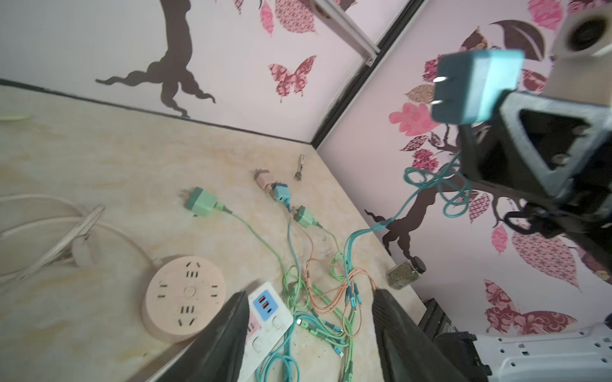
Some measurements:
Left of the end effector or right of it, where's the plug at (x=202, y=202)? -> left
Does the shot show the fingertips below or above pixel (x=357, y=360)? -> above
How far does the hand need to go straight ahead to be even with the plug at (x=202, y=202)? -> 29.2 centimeters
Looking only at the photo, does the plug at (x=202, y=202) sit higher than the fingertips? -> yes
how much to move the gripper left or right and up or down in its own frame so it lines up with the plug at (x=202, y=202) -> 20.1 centimeters left / 13.0 centimeters down
